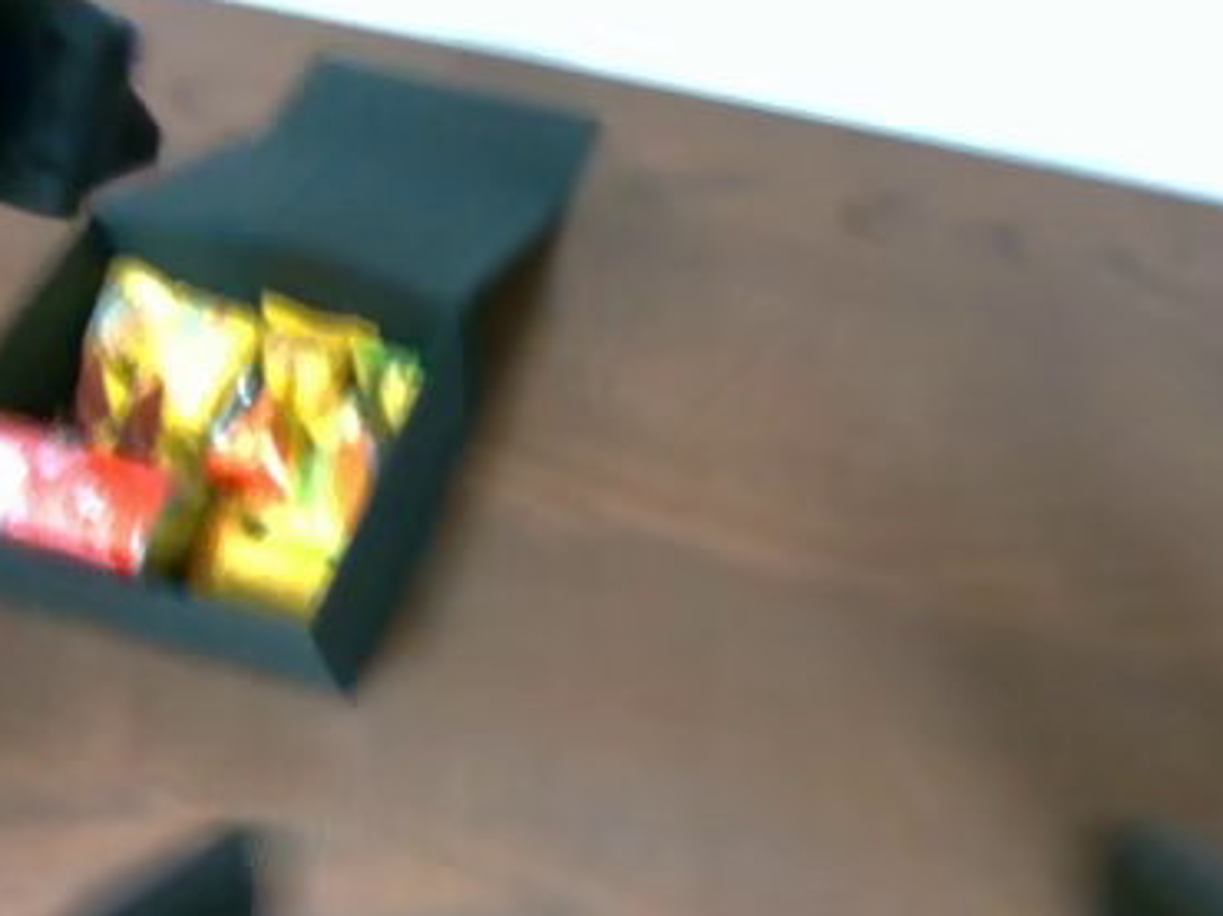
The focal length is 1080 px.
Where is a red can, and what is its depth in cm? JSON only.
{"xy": [24, 487], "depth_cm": 45.5}
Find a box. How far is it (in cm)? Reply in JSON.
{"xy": [378, 209], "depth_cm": 64.8}
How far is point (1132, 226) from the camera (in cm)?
68.9
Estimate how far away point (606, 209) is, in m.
0.662
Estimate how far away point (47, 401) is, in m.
0.522
